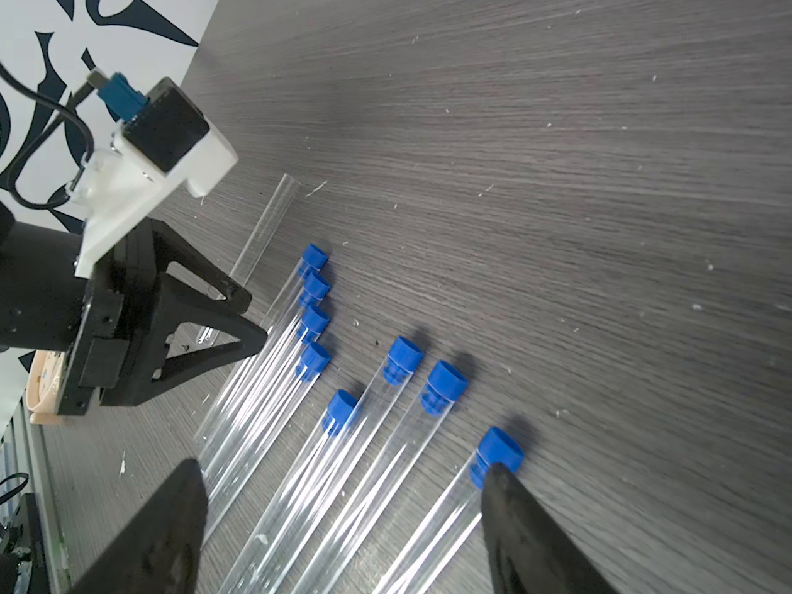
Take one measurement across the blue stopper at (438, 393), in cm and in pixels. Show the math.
Actual size ≈ 2.4 cm
Endpoints: (427, 411), (455, 369)
Size in the image = √((455 - 427)² + (411 - 369)²) = 50 px
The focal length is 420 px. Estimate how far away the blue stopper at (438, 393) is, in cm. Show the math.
Depth = focal length × actual size / size in the image = 420 × 2.4 / 50 = 20.2 cm
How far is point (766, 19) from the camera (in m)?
0.17
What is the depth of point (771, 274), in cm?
13.9
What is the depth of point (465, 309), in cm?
21.1
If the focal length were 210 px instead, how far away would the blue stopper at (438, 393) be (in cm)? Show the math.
Depth = focal length × actual size / size in the image = 210 × 2.4 / 50 = 10.1 cm
